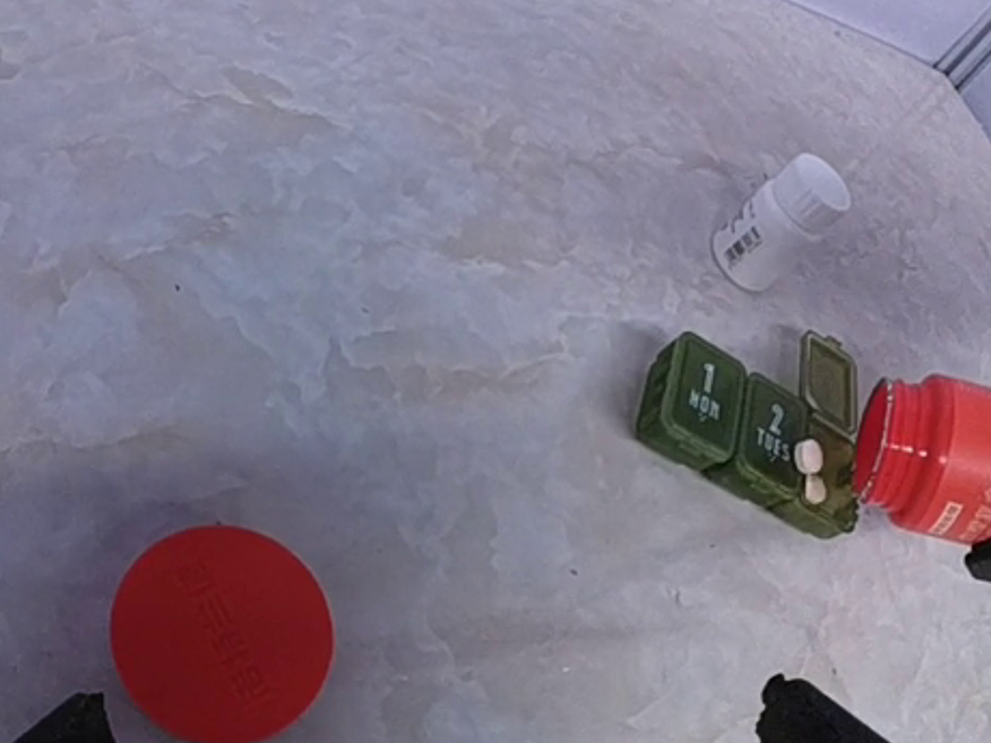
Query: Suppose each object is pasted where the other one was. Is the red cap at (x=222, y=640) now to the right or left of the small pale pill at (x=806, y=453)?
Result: Right
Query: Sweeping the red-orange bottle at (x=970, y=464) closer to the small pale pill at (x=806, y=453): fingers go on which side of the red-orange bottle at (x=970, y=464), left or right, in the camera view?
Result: Right
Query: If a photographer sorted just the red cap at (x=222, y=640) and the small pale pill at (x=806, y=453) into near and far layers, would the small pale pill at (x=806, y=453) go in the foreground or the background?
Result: The background
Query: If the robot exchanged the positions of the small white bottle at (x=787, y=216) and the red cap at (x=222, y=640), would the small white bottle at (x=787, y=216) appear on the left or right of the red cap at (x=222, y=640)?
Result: Left
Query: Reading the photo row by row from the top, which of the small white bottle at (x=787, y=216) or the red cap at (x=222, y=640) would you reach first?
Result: The small white bottle
